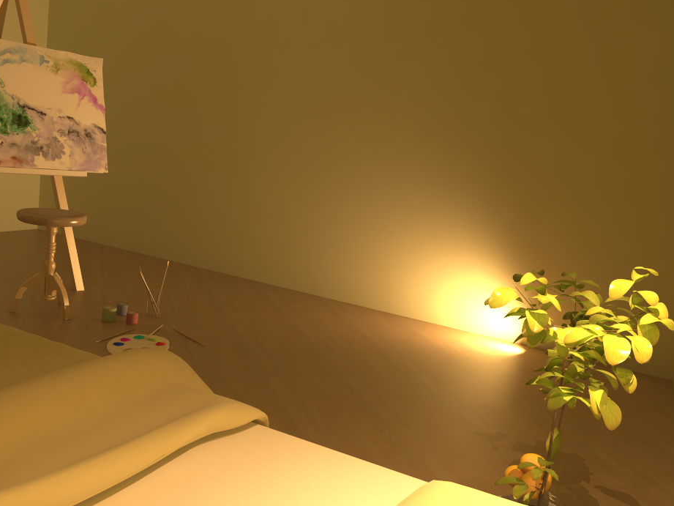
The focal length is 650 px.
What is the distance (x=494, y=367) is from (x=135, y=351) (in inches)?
92.6

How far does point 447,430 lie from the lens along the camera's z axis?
8.85 ft

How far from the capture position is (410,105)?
4301 mm

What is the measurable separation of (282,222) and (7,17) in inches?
112

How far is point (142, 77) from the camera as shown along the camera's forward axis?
17.1 ft

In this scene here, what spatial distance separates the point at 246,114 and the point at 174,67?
2.49 ft

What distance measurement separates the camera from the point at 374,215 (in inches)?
177

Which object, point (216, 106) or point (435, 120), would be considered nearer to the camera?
point (435, 120)

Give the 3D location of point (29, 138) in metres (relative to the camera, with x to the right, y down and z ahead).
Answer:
(-1.78, -0.66, 3.74)

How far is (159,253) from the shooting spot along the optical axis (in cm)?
531

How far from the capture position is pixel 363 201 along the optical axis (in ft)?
14.8

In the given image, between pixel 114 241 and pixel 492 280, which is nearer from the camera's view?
pixel 492 280

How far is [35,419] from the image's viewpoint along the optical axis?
138 centimetres

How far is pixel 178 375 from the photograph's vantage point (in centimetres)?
181

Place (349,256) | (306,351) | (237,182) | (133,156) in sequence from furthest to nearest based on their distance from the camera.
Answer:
(133,156) → (237,182) → (349,256) → (306,351)

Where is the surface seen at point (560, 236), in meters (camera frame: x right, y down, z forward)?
(1.37, -0.10, 3.99)

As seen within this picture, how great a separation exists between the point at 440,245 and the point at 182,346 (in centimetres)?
187

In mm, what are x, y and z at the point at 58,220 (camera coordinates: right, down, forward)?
(-1433, -166, 3332)

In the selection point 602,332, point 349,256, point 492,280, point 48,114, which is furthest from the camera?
point 349,256

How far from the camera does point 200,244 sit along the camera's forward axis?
202 inches

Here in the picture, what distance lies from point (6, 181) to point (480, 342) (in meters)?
4.13

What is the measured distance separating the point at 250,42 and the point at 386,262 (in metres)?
1.90

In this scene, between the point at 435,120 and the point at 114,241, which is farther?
the point at 114,241
